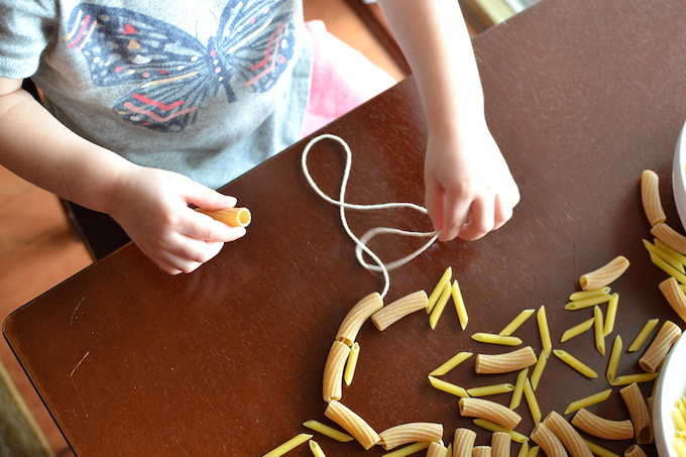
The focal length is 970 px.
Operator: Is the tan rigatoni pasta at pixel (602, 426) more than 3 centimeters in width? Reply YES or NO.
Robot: NO
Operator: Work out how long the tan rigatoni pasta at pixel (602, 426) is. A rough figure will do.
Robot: 4 centimeters
